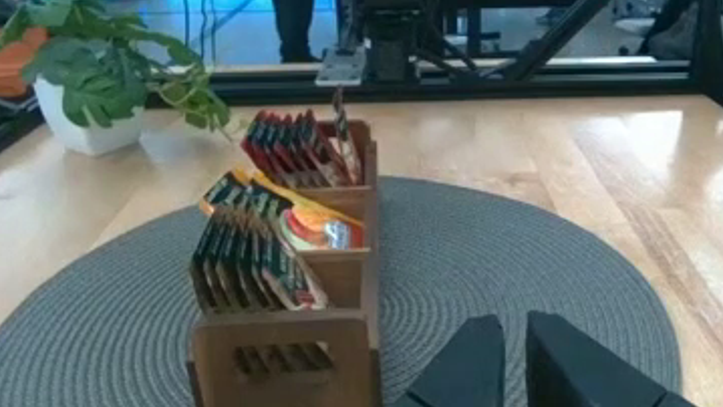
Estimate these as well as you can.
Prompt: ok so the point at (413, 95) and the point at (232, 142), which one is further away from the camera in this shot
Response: the point at (413, 95)

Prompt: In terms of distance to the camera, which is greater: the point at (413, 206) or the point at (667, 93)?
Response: the point at (667, 93)

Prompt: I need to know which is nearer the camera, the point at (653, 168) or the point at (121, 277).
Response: the point at (121, 277)

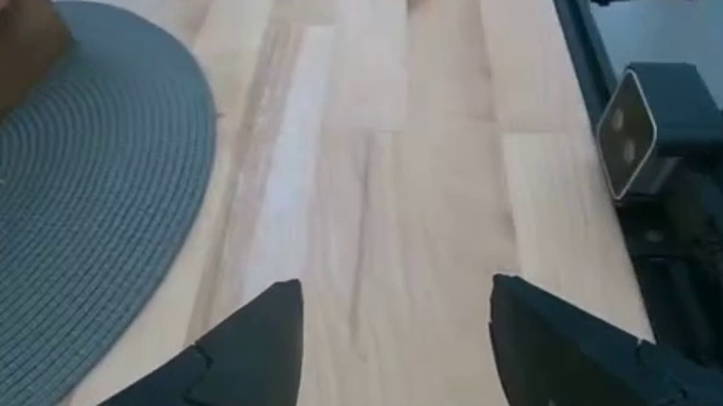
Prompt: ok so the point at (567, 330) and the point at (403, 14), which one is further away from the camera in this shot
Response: the point at (403, 14)

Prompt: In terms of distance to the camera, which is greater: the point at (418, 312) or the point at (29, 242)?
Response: the point at (29, 242)

